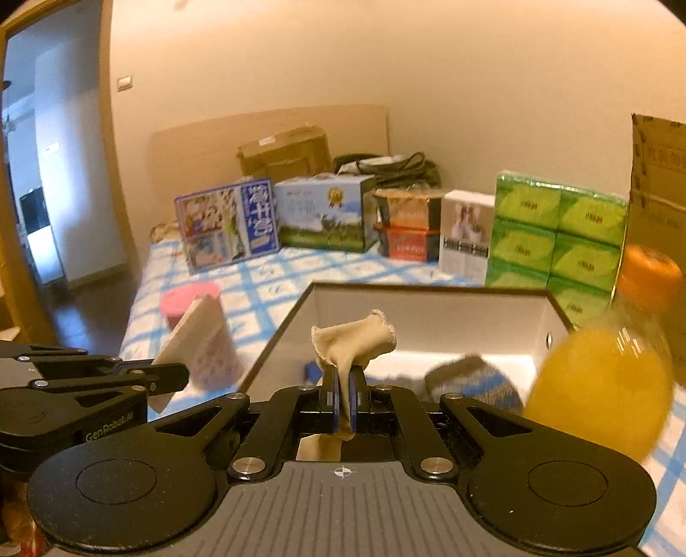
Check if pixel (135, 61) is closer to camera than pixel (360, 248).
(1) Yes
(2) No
2
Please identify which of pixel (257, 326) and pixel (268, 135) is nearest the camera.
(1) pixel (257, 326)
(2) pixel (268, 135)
1
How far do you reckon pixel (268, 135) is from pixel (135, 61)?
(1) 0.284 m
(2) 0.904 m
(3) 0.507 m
2
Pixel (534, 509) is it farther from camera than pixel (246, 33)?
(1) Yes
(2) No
2
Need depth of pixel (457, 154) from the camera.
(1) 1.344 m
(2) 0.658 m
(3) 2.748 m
1
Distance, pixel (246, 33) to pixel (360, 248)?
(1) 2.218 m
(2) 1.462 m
2
